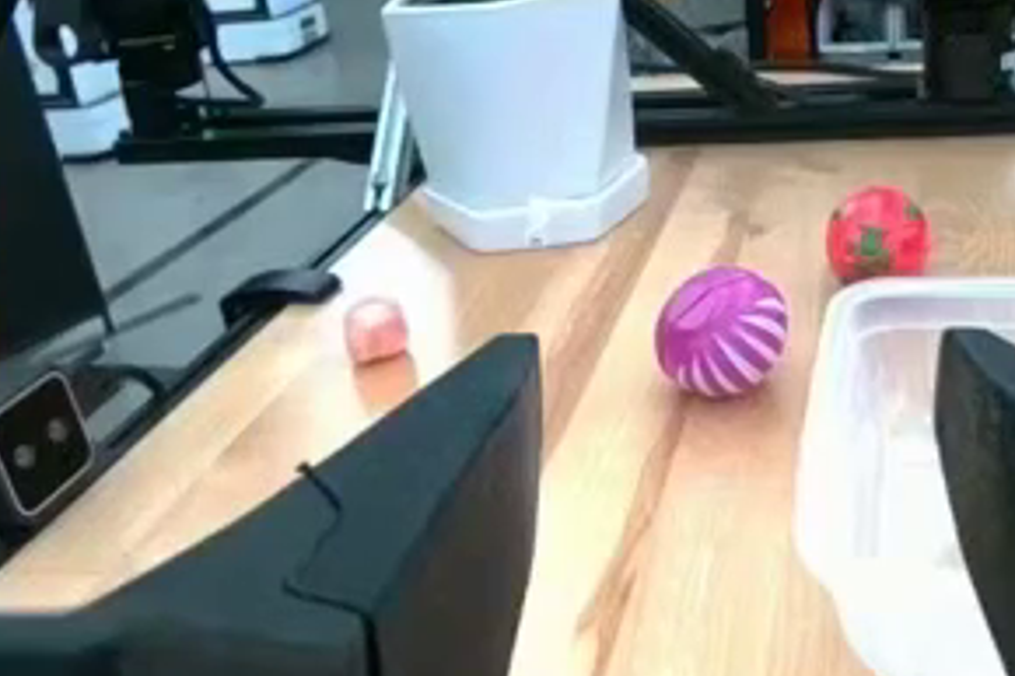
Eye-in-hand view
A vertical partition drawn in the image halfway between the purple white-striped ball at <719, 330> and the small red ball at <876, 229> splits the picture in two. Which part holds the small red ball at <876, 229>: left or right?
right

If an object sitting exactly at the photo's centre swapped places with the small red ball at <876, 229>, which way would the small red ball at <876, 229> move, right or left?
left

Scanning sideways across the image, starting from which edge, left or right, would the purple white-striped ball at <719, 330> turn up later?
left

